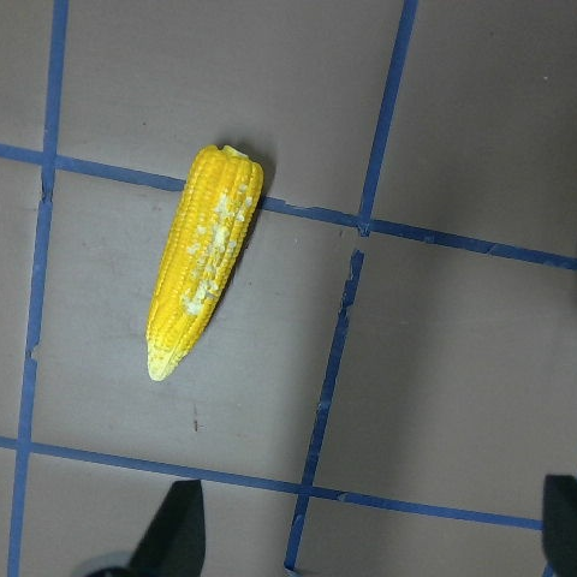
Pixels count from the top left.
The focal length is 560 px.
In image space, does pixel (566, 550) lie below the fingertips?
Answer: yes
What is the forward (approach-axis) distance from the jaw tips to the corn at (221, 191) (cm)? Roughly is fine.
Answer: 23
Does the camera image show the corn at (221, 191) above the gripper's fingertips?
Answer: yes
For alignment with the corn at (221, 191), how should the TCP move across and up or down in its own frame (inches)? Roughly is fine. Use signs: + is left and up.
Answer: +3, +4
